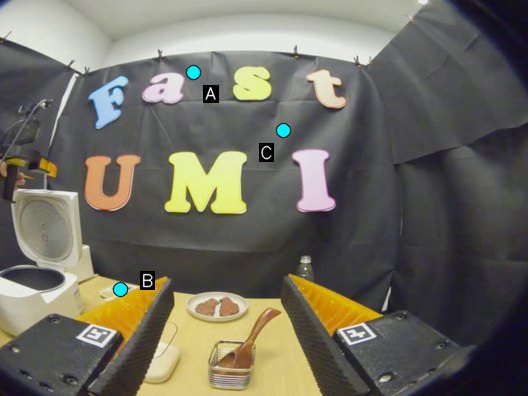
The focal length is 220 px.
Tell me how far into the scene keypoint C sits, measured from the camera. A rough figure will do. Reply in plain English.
Roughly 982 mm.

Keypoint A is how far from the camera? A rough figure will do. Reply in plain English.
964 mm or so.

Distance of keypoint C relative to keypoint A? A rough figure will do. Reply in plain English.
My estimate is 615 mm.

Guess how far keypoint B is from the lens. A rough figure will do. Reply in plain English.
Keypoint B sits about 638 mm away.

